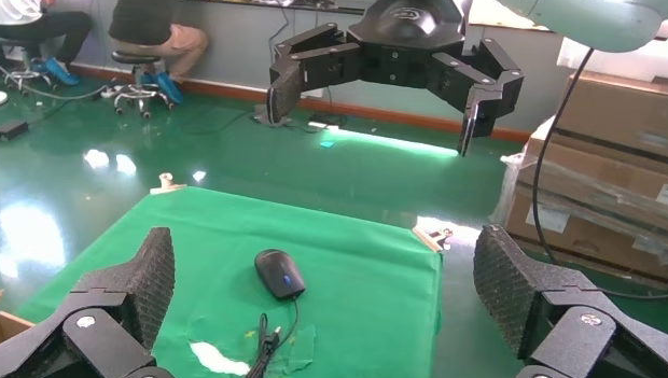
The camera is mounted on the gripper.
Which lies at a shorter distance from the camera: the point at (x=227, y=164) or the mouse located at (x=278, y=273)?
mouse located at (x=278, y=273)

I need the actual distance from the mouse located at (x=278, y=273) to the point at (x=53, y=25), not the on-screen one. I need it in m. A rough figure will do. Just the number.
3.8

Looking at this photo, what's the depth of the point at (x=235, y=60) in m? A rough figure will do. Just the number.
3.5

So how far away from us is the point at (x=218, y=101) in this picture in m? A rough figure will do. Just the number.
3.6

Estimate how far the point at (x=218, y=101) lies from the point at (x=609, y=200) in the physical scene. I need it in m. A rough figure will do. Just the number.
2.7

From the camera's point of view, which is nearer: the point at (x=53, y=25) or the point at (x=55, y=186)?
point at (x=55, y=186)

